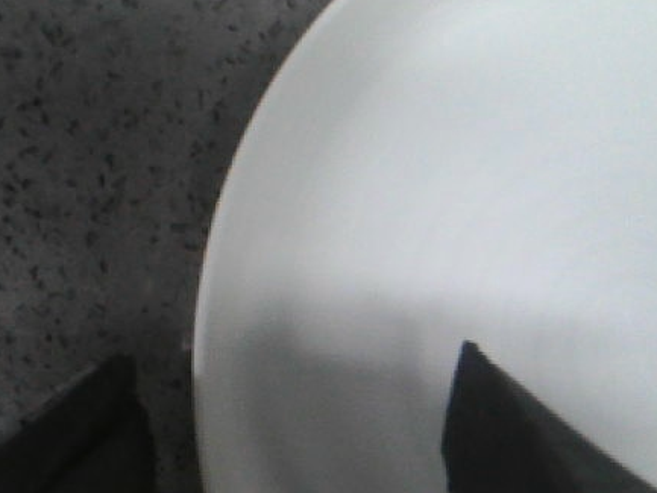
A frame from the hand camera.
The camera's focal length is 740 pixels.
Work out how far the surface at (439, 25) is from the surface at (114, 202). No need to be exact. Write numbers in words.
Three inches.
Estimate how far from the lens the surface at (275, 167) is. No need to be exact. Write numbers in words.
Five inches.
How far would I have to move to get from the surface at (255, 46) to the surface at (328, 28) in a straight line? No need to be exact. Write numbers in words.
One inch.
